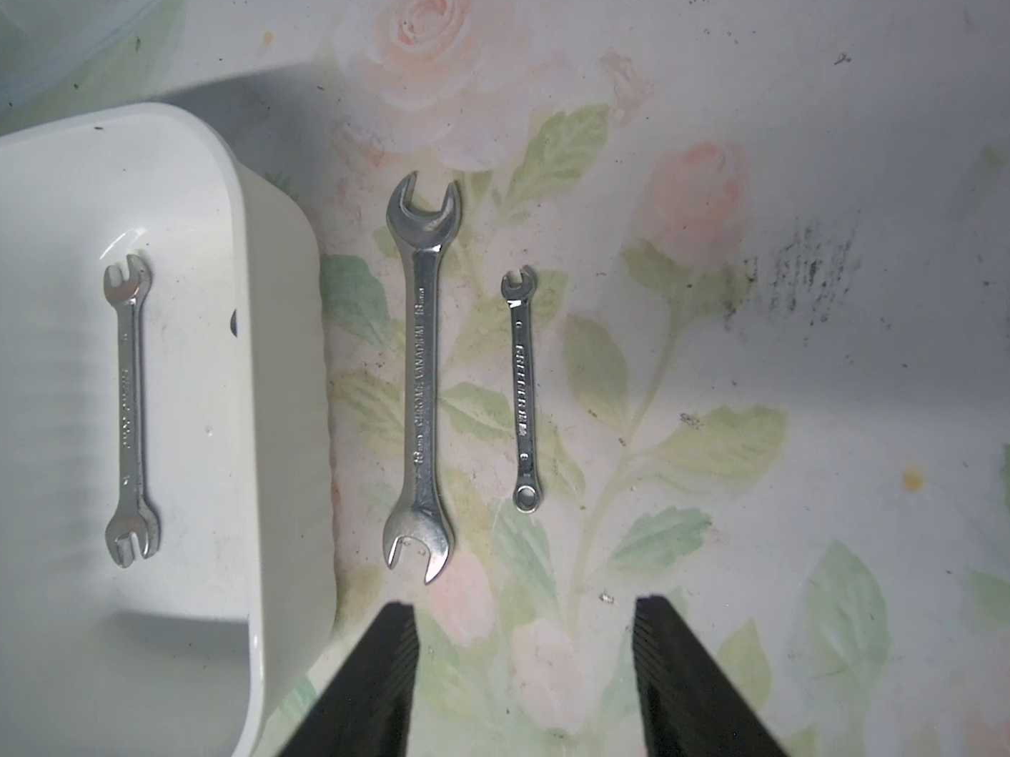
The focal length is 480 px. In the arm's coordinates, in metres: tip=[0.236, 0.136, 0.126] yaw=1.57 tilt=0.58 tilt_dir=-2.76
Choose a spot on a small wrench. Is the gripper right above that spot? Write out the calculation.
Small wrench: pixel (131, 529)
Spot straight below the gripper: (575, 484)
Error right in the picture ~ -0.232 m
Error up in the picture ~ -0.033 m
Picture right, in the arm's axes = (cos(yaw), sin(yaw)) = (cos(1.57), sin(1.57)) = (0.001, 1.000)
Picture up, in the arm's axes = (-sin(yaw), cos(yaw)) = (-1.000, 0.001)
Move = error right * picture right + error up * picture up = -0.232 * (0.001, 1.000) + (-0.033) * (-1.000, 0.001) = (0.033, -0.232) m
Goal = tip + move = (0.236, 0.136) + (0.033, -0.232) = (0.269, -0.096) m
Length of the move = sqrt(0.033**2 + (-0.232)**2) = 0.234 m
Lined up (within 0.02 m)? 0.234 >= 0.02, so no
